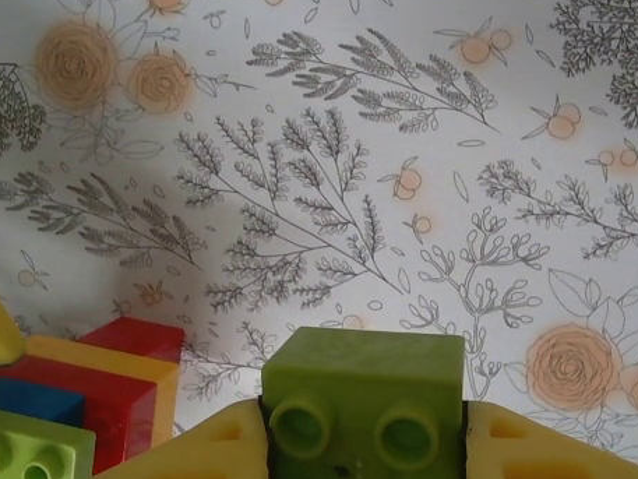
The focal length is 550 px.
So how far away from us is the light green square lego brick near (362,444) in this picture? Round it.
Around 0.08 metres
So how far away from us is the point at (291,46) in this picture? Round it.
Around 0.24 metres
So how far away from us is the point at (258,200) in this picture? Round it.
Around 0.25 metres
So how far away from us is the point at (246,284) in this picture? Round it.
Around 0.25 metres
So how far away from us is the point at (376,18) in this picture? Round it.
Around 0.23 metres
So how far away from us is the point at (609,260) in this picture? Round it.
Around 0.22 metres
